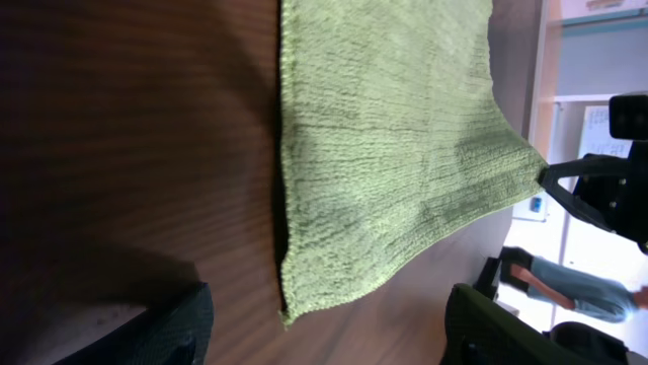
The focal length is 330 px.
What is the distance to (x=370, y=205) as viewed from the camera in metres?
0.177

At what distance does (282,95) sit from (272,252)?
2.23 inches

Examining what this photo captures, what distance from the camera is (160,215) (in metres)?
0.084

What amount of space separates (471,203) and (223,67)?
246mm

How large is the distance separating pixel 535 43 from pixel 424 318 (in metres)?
0.914

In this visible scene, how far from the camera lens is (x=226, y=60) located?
95 mm

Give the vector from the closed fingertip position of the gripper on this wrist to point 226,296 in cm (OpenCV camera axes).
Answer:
(-3.1, 0.3, 1.0)

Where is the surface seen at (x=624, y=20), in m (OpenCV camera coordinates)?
(1.983, -1.079, 2.173)

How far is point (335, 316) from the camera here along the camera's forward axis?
0.540 ft

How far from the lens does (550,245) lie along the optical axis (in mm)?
2988

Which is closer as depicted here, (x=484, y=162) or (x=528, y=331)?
(x=528, y=331)

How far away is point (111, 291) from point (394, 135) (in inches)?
6.15

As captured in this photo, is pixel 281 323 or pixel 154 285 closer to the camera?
pixel 154 285

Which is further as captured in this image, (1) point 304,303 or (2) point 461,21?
(2) point 461,21

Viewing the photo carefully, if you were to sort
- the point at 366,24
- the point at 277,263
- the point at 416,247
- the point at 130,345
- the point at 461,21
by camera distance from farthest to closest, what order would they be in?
the point at 461,21, the point at 416,247, the point at 366,24, the point at 277,263, the point at 130,345

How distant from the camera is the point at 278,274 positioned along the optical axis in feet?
0.411

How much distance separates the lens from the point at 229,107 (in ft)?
0.321

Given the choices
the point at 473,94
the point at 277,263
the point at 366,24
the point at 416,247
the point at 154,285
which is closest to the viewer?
the point at 154,285

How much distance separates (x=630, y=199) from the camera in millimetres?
283

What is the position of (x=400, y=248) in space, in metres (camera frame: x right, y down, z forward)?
(0.047, 0.042, 0.211)

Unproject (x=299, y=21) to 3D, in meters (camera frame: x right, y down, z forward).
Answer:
(-0.010, -0.057, 0.116)

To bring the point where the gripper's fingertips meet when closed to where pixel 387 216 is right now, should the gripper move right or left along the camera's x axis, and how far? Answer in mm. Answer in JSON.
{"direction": "right", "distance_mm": 37}

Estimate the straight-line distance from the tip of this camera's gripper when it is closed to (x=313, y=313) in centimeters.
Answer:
5.8

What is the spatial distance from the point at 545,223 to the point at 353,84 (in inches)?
135.54

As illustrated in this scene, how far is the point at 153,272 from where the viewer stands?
8.4cm

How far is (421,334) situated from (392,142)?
20.0cm

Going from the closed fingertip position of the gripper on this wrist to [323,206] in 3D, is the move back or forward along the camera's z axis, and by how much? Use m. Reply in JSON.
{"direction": "forward", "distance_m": 0.045}
